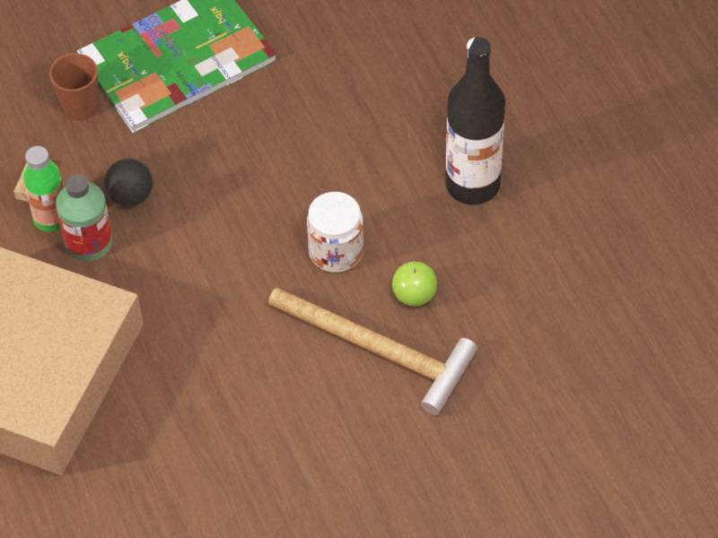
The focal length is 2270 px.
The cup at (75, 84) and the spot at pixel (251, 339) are 0.5 m apart.
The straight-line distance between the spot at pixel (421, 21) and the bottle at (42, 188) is 0.6 m.
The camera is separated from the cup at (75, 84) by 3.2 m.
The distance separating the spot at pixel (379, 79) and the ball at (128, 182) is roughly 0.4 m.
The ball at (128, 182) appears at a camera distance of 3.1 m.
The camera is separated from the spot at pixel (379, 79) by 3.3 m.
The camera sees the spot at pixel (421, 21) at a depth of 3.3 m.
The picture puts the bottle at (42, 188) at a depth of 3.0 m.
